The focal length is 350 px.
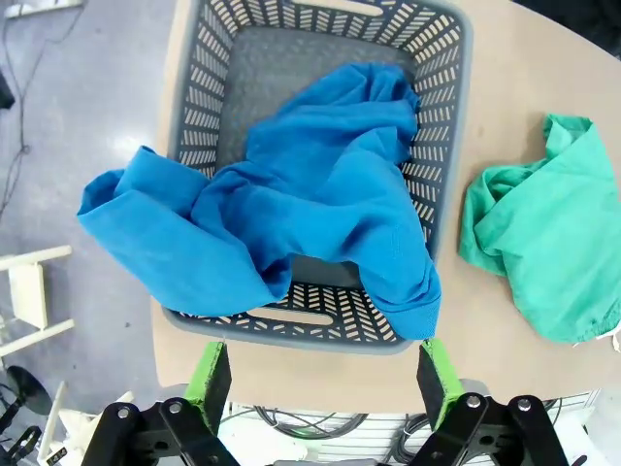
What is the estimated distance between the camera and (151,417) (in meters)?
0.09

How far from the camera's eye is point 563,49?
34.3 centimetres

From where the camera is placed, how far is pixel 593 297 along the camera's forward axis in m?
0.36

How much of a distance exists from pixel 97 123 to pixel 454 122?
1371mm

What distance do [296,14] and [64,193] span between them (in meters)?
1.39

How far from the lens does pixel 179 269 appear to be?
0.763ft

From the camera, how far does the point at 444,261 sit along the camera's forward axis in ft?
1.35

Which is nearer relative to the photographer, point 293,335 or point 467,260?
point 293,335

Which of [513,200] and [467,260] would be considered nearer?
[513,200]

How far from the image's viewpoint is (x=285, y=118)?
12.70 inches

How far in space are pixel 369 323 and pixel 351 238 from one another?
12.1 cm

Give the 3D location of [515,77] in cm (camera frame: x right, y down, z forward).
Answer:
(25.6, -19.6, 35.5)

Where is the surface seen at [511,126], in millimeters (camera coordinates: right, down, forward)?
(248, -134, 371)

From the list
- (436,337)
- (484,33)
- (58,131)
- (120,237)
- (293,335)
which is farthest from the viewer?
(58,131)

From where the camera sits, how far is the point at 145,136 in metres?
1.19

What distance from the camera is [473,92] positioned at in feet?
1.18

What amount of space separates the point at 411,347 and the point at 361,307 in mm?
131

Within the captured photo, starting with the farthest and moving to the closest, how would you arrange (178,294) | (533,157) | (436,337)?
1. (436,337)
2. (533,157)
3. (178,294)

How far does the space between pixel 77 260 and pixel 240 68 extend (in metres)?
1.36

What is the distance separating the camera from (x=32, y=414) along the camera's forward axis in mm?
1522

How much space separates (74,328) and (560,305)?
1784 millimetres

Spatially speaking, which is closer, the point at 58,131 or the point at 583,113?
the point at 583,113

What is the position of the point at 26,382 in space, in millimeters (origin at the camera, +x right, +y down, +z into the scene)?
(-1616, 837, 1411)
